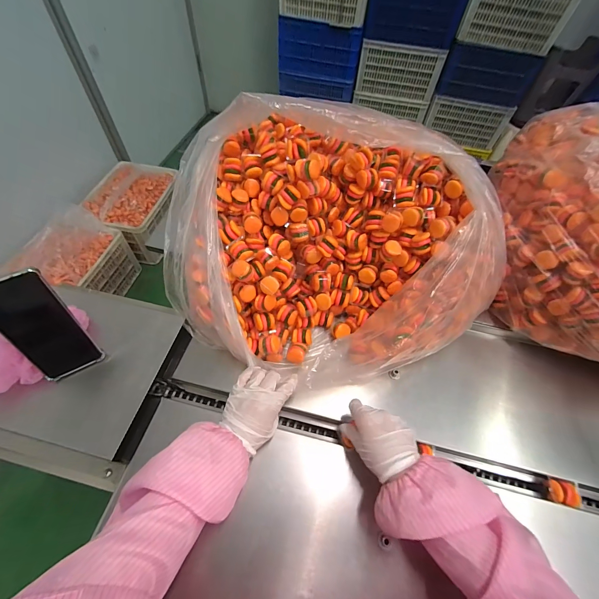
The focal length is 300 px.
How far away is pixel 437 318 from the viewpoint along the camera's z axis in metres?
0.454

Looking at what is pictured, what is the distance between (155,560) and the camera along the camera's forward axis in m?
0.297

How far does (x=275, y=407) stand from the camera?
0.421 metres

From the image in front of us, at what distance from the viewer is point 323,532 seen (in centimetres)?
39.3

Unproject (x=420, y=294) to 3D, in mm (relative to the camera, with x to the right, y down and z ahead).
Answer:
(188, -8, 462)

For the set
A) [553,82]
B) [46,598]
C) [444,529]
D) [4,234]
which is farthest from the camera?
[553,82]

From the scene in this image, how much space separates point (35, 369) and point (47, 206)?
4.916 feet

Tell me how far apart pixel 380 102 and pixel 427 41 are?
0.352 meters

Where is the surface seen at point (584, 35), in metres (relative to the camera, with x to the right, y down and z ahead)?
(1.506, -1.397, 1.570)

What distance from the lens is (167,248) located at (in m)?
0.496

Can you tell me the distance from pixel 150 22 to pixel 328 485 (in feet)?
7.114

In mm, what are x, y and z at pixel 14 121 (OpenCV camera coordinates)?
(-1156, -725, 1206)

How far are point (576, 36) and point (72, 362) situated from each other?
2614 millimetres

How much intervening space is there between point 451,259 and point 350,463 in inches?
13.24

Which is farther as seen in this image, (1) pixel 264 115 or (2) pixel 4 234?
(2) pixel 4 234

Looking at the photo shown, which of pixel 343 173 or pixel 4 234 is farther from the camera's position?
pixel 4 234

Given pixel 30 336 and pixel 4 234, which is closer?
pixel 30 336

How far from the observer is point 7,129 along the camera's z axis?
119.0cm

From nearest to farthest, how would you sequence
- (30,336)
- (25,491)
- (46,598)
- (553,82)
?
1. (46,598)
2. (30,336)
3. (25,491)
4. (553,82)

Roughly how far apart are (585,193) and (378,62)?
170.7cm

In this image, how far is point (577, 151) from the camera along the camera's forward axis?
18.00 inches

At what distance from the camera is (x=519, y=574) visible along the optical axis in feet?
0.919

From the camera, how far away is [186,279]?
1.632 ft
